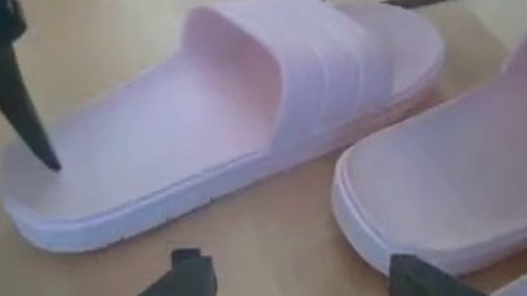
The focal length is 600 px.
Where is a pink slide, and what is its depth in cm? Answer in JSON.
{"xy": [297, 72], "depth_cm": 29.2}
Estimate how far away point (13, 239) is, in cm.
29.7
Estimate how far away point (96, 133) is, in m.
0.318
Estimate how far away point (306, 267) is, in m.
0.280
